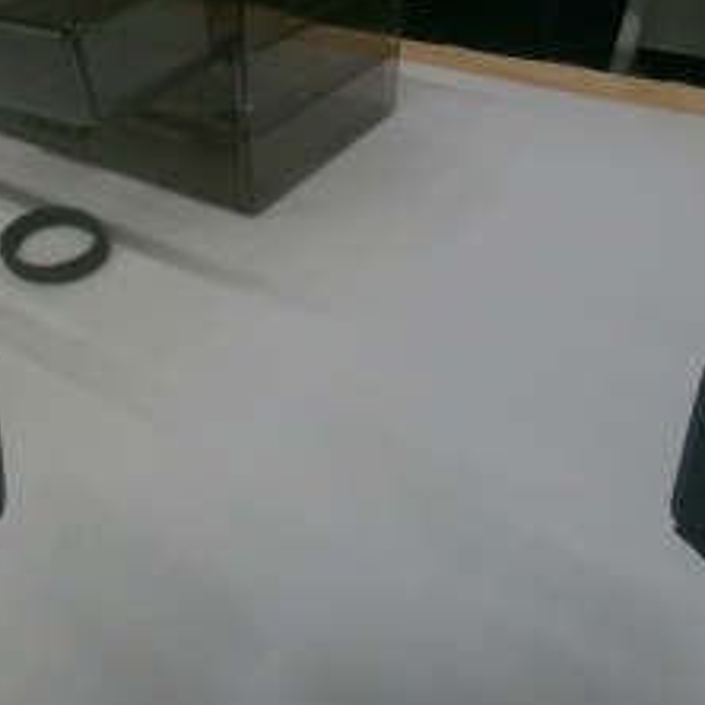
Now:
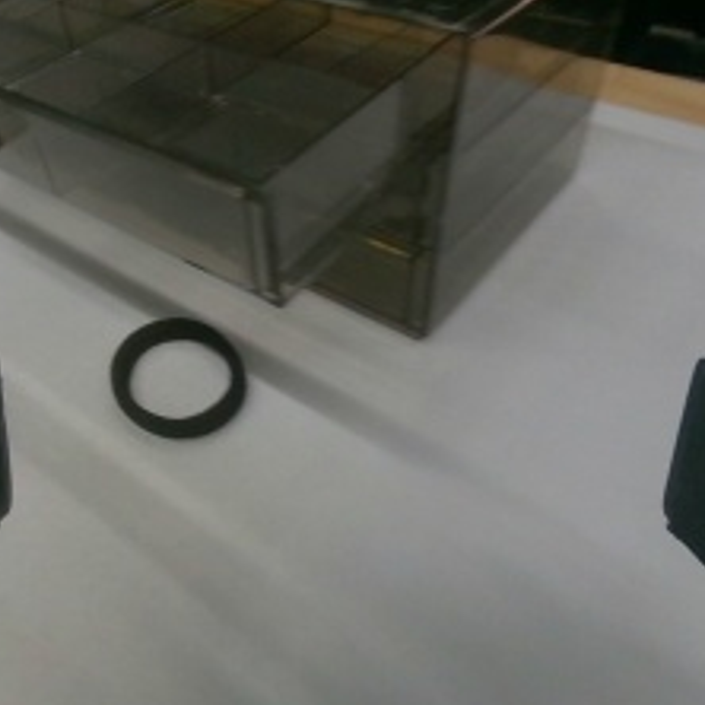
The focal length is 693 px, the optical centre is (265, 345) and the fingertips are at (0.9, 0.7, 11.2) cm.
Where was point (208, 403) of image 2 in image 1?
[74, 255]
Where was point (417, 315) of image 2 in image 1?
[244, 194]
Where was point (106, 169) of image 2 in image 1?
out of view
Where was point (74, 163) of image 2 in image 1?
out of view
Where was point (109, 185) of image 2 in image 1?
out of view
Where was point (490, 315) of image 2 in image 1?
[313, 202]
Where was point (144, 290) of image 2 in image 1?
[32, 196]
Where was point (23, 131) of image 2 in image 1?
out of view
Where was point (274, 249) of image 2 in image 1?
[88, 80]
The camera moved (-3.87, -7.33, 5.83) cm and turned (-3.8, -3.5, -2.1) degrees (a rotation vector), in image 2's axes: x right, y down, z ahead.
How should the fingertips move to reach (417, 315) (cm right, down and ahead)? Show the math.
In image 1: (244, 194)
Lens distortion: small
Without the rotation = (244, 194) rotated by (3.8, 3.5, 2.1) degrees = (293, 145)
Parallax in y = 145 − 315 = -170 px
Pixels from centre = 145 − 345 = -200 px
Depth = (focal length × move down − pixels from centre × move ahead) / parallax = (693 × (-7.33) − (-200) × 5.83) / (-170) = (-5079.69 − (-1166)) / (-170) = -3913.69 / (-170) = 23.0 cm
Right of the camera = (x − centre x) × depth / focal length = (417 − 265) × 23.0 / 693 = 5.0 cm
Down from the camera = (y − centre y) × depth / focal length = (315 − 345) × 23.0 / 693 = -1.0 cm
Offset = (right, down, depth) − fingertips = (5.0, -1.0, 23.0) − (0.9, 0.7, 11.2) = (4.1, -1.7, 11.8) cm
Is that point where the fingertips would close? no
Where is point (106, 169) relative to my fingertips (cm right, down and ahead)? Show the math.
In image 1: out of view, so can't triangulate
Depth by eye ≈ 16.4 cm
Right of the camera = (x − centre x) × depth / focal length = (106 − 265) × 16.4 / 693 = -3.8 cm
Down from the camera = (y − centre y) × depth / focal length = (169 − 345) × 16.4 / 693 = -4.2 cm
Offset = (right, down, depth) − fingertips = (-3.8, -4.2, 16.4) − (0.9, 0.7, 11.2) = (-4.7, -4.9, 5.2) cm
Is that point where the fingertips would close? no
